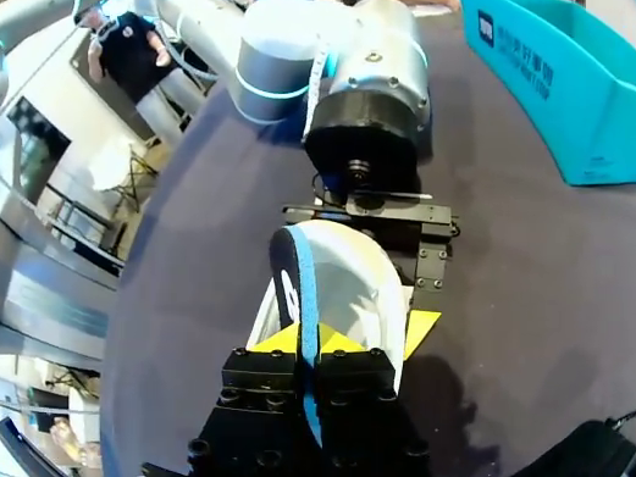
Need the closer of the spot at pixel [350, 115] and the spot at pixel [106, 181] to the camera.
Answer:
The spot at pixel [350, 115].
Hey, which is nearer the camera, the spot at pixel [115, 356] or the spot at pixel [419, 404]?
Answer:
The spot at pixel [419, 404].
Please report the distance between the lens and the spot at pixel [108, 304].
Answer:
About 21.2 in.
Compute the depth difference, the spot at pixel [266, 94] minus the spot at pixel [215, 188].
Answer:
About -3.5 in.
